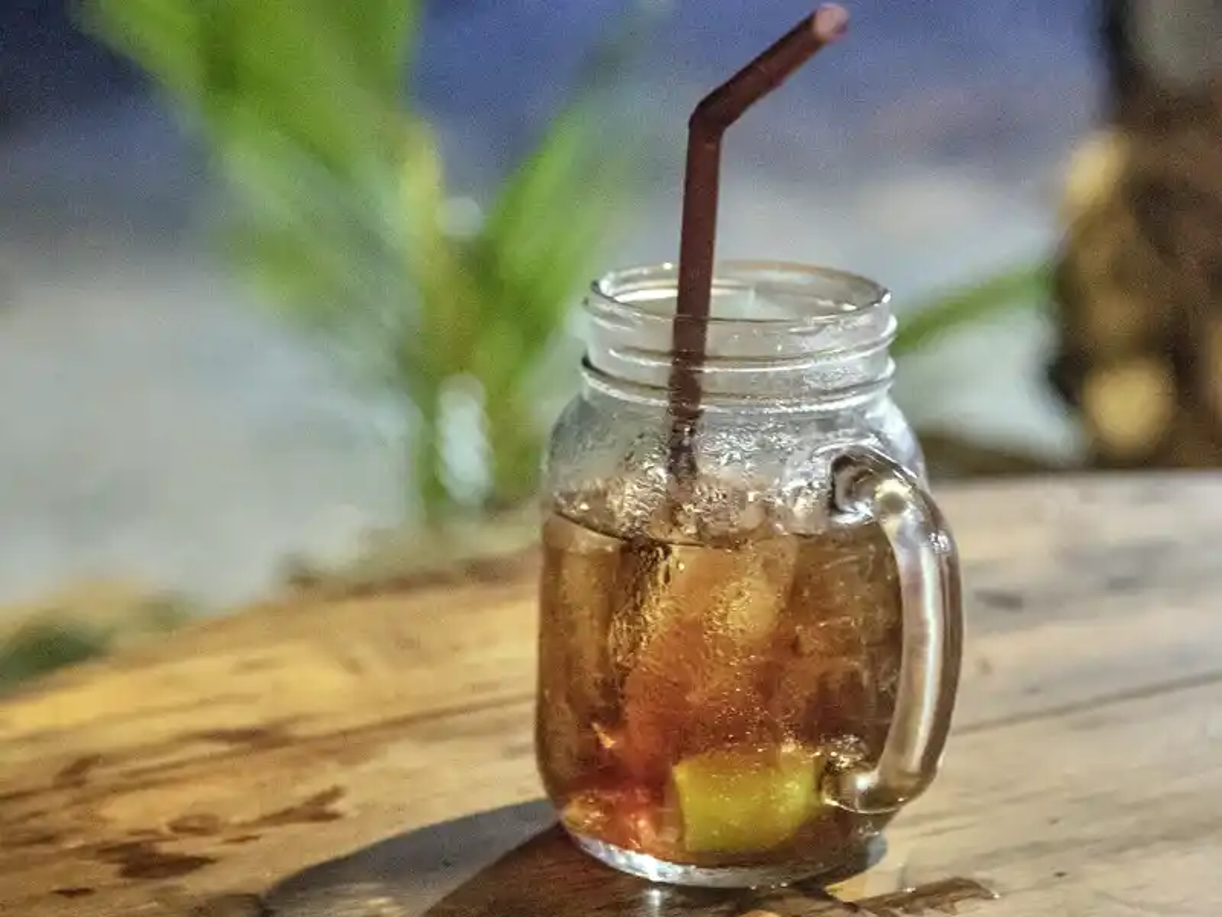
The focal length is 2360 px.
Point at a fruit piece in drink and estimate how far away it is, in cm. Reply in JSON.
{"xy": [746, 798], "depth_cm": 49.8}
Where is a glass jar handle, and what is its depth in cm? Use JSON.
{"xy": [921, 630], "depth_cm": 50.0}
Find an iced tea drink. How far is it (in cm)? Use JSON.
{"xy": [714, 686], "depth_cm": 49.8}
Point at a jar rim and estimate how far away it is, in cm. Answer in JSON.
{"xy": [743, 275], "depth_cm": 56.2}
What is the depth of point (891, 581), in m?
0.511
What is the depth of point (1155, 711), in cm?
61.1
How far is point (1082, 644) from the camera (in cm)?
66.0
